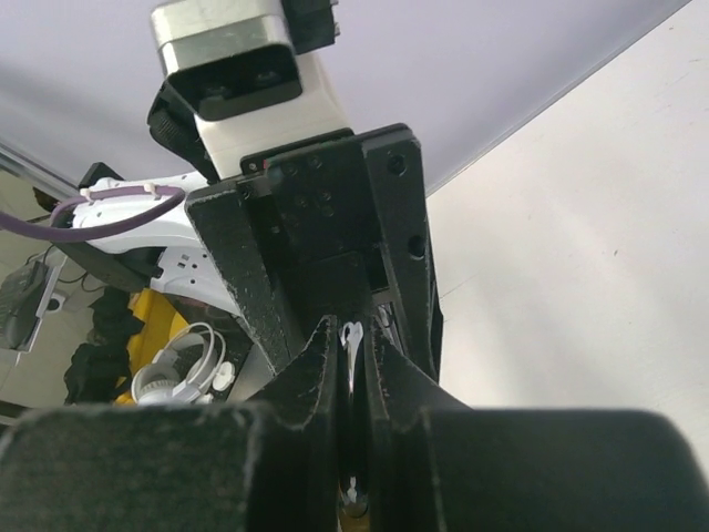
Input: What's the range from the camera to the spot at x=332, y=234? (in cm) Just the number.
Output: 18.6
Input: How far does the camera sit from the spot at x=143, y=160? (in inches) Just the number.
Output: 27.4
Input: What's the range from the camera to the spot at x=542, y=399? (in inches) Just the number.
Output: 18.4
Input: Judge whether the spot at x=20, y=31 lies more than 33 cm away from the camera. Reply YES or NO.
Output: YES
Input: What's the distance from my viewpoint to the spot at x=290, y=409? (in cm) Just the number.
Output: 7.3
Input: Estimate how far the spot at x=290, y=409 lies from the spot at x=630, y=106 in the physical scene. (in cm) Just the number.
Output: 68.0
